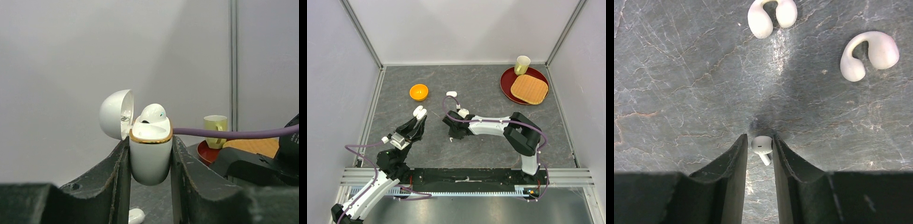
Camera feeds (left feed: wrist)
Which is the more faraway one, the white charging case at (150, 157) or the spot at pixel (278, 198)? white charging case at (150, 157)
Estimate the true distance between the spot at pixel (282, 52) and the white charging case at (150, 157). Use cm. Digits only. 88.3
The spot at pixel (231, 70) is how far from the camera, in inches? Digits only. 39.8
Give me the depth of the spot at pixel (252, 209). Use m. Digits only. 0.032
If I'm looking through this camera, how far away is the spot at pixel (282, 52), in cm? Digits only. 81.8
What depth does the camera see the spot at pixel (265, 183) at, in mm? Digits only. 216
